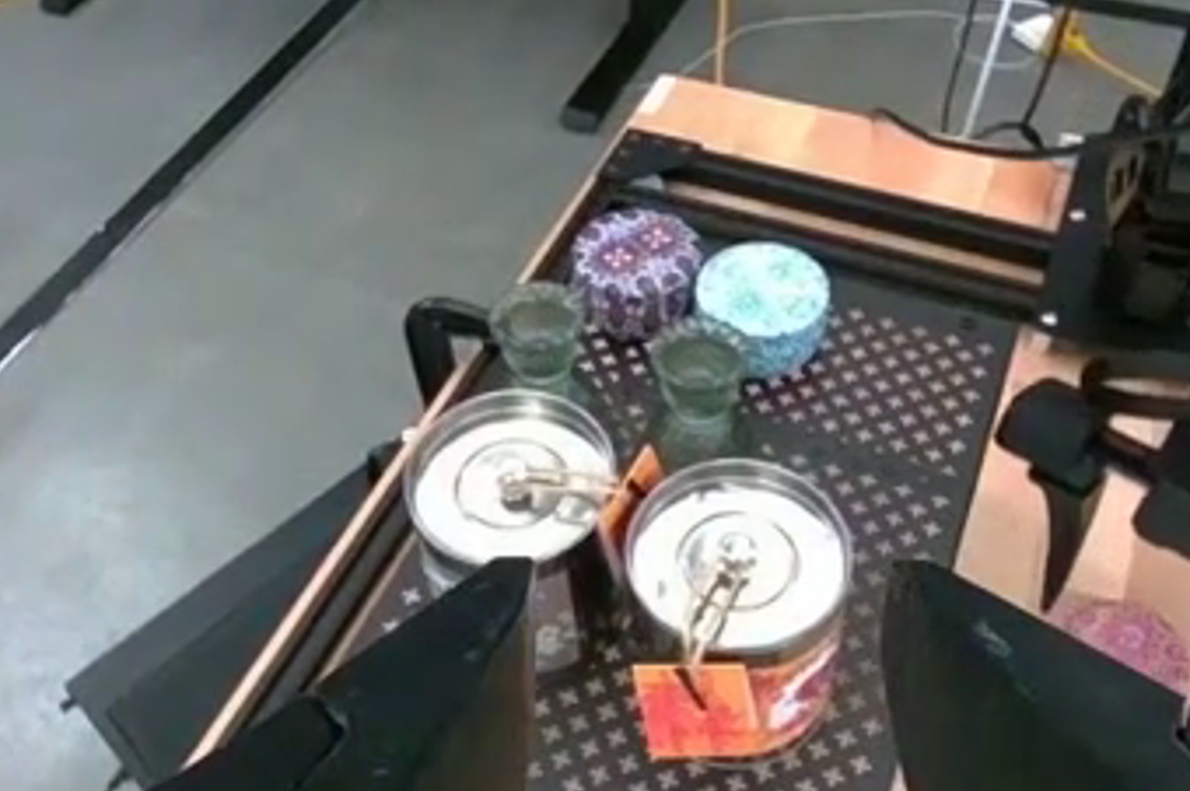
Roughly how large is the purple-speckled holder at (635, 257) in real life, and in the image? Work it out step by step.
Physical size: about 5.8 cm
Edges: (572, 274), (694, 274)
Size in the image = 694 - 572 = 122 px
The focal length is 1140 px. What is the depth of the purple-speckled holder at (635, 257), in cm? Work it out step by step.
Distance = focal length * physical size / size in the image = 1140 * 5.8 / 122 = 54.2 cm
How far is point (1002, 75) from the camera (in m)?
2.34
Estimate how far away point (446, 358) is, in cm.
75.9
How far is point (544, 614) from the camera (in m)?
0.41
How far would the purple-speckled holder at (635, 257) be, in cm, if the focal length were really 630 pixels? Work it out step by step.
Distance = focal length * physical size / size in the image = 630 * 5.8 / 122 = 30.0 cm
